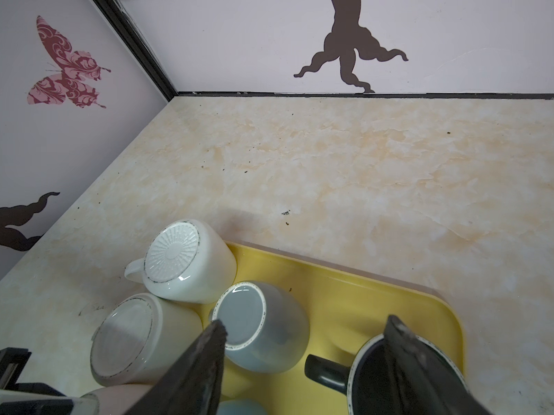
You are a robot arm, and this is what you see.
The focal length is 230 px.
**If the handle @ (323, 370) slid into the mug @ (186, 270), which way would the mug get knocked from the camera's view, right or left?**
left

**If someone viewed this photo upside down, would the mug look higher than the handle to them?**
no

**Scanning the image like a line of English text, which would you come to first, the mug or the handle?**
the mug

